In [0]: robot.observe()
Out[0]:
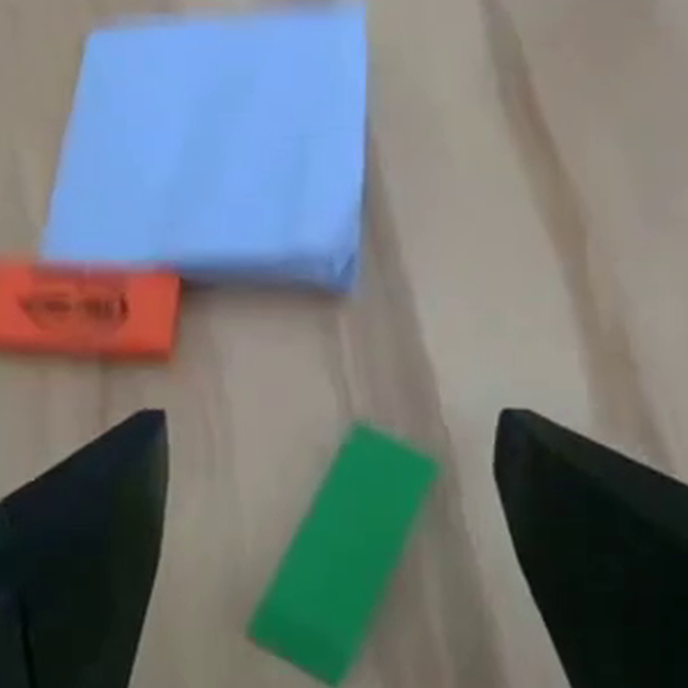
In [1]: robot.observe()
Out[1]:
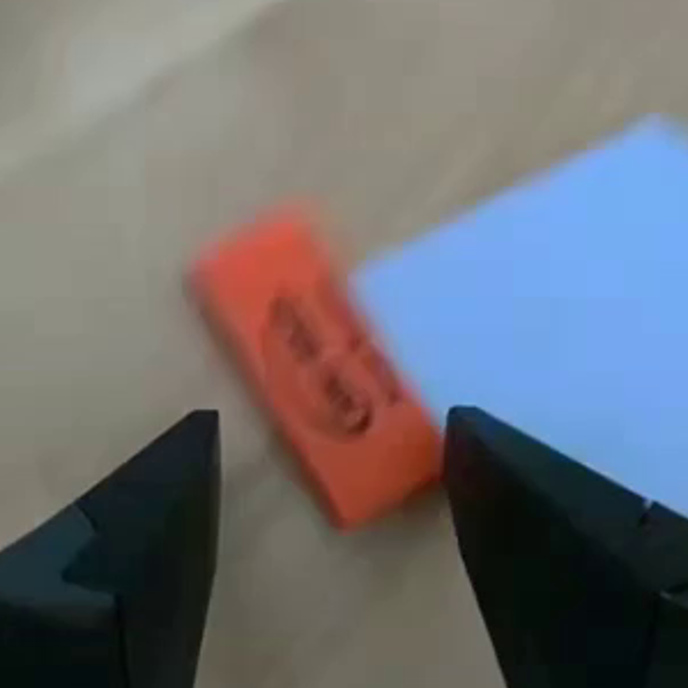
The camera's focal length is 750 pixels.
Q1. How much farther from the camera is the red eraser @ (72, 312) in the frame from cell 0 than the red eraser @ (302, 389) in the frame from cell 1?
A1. 53 mm

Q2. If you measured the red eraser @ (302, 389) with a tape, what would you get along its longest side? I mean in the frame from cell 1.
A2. 51 mm

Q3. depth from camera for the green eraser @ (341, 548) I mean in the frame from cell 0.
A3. 147 mm

